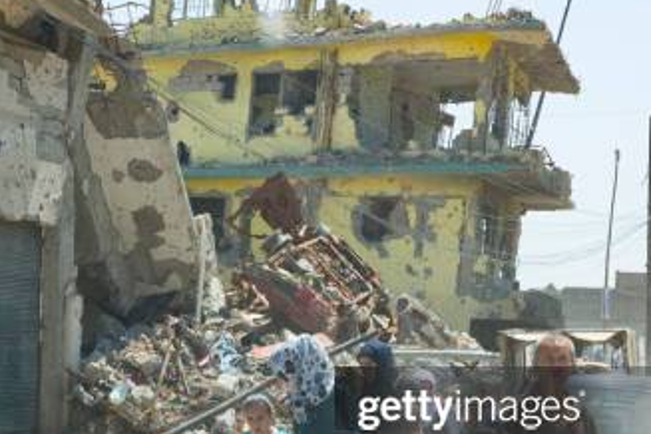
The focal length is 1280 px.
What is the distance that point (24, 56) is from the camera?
15.7 meters

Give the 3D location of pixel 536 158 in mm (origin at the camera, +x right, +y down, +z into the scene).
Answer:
(5923, -1637, 36703)

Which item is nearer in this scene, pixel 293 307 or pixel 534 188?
pixel 293 307

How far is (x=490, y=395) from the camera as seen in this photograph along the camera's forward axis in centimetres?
766

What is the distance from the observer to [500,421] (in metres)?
6.30

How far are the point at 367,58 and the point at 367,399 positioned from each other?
31560mm

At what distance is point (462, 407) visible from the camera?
8.58 m

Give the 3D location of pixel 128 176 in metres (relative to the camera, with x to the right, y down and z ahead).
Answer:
(-2.97, -0.62, 19.17)

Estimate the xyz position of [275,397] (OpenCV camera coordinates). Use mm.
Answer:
(-660, 2404, 16937)

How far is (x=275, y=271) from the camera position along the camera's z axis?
2101 cm

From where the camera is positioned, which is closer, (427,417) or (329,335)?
(427,417)

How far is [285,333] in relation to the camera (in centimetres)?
2003

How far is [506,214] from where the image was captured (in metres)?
39.9

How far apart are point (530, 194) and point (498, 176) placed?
3384mm

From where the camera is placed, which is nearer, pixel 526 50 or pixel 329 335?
pixel 329 335

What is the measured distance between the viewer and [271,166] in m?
38.3

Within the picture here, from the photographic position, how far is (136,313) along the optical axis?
63.0 feet

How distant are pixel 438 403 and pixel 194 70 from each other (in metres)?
32.4

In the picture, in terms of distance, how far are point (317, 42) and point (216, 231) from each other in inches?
256

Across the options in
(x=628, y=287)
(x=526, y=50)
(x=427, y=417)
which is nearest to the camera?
(x=427, y=417)

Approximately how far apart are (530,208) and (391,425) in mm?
36247

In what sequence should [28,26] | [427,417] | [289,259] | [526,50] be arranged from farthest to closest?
[526,50] → [289,259] → [28,26] → [427,417]

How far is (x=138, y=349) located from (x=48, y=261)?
194 cm
